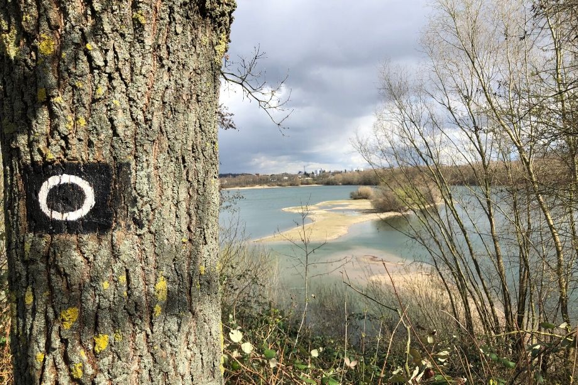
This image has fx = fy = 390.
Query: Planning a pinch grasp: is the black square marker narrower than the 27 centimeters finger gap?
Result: Yes
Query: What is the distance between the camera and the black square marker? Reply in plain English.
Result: Somewhere near 56.2 centimeters.
